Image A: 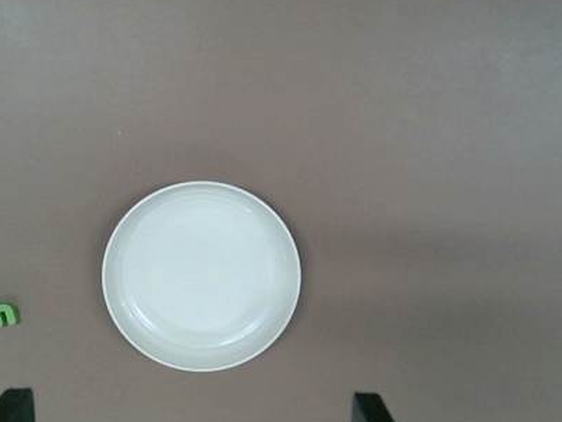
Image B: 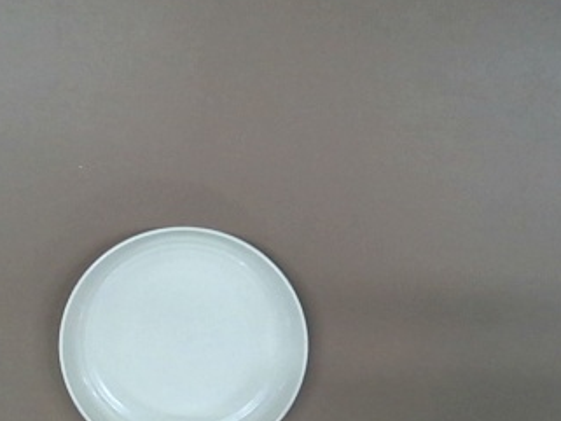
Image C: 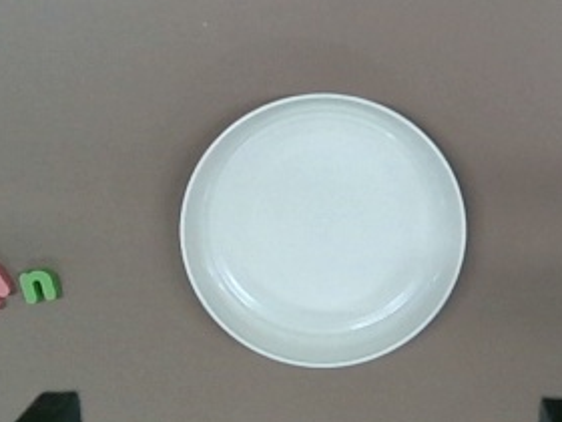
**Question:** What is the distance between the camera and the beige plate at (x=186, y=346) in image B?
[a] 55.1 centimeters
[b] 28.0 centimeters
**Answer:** a

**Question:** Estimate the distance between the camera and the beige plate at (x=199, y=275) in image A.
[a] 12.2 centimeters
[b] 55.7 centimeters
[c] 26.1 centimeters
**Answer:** b

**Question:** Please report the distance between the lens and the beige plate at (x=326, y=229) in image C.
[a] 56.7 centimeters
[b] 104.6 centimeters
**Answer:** a

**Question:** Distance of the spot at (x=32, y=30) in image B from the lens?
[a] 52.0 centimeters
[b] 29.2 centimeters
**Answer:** a

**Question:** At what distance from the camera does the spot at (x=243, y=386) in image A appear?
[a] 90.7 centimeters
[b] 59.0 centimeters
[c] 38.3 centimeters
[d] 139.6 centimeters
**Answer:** b

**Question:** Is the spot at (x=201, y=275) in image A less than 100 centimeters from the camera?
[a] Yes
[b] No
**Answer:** a

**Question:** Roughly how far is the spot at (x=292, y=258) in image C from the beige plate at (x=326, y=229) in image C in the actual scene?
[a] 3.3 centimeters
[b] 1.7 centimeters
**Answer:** a

